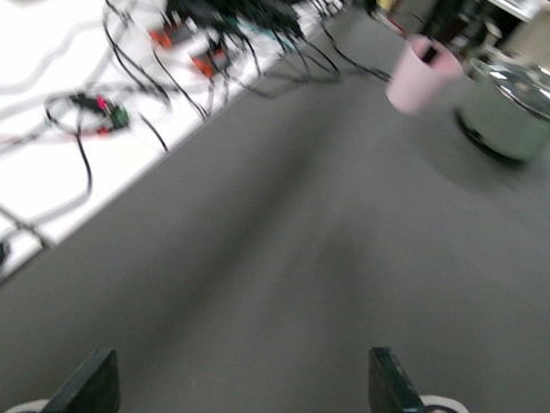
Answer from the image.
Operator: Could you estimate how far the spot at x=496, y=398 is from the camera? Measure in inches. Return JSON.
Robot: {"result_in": 24}
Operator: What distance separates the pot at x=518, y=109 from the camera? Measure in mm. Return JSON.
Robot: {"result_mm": 979}
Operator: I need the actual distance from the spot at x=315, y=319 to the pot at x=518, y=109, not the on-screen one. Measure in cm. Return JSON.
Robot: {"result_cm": 73}
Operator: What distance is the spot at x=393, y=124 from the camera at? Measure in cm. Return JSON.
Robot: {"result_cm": 100}
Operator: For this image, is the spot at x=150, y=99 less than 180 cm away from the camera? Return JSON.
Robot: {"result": true}
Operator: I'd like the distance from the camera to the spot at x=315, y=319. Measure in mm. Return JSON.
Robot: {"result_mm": 606}
